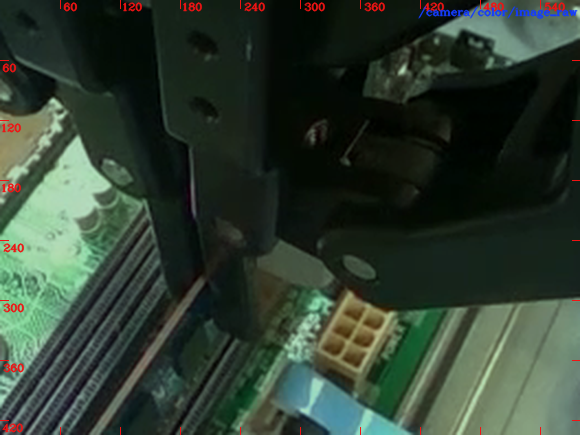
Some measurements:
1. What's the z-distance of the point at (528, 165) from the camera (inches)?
3.6
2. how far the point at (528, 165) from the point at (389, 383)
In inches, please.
3.5
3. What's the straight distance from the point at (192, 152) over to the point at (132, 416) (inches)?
2.8
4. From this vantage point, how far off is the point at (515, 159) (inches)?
3.8
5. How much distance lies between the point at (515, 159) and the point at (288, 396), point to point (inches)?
2.8
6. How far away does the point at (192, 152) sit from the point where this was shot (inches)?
4.5
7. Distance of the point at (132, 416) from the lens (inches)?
6.4
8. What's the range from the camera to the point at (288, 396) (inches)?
5.9
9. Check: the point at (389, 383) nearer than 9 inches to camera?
yes
